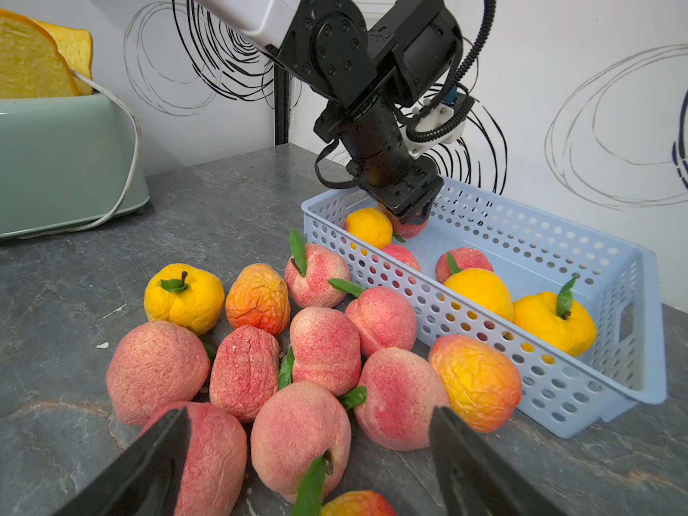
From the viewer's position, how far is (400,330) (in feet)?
0.877

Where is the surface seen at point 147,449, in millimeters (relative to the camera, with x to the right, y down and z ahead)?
(-50, 45, 68)

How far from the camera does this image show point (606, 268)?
1.348 feet

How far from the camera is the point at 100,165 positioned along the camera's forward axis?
14.21 inches

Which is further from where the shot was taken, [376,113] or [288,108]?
[288,108]

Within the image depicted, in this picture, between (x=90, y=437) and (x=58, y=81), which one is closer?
(x=90, y=437)

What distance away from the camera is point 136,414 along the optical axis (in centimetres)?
19.2

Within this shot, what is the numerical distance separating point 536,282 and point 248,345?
0.403 meters

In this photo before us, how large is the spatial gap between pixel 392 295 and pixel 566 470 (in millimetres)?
184

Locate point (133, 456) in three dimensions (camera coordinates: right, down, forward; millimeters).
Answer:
(-51, 45, 65)

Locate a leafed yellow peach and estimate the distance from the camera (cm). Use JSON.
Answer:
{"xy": [555, 320], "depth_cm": 30.0}

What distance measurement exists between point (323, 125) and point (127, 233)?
0.341m

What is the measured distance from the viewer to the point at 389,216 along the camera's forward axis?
411 mm

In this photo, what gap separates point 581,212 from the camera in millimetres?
513

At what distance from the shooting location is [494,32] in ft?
1.638

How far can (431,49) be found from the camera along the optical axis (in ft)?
0.866

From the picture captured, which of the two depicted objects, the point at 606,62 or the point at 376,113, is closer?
the point at 376,113

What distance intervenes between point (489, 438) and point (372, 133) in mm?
274
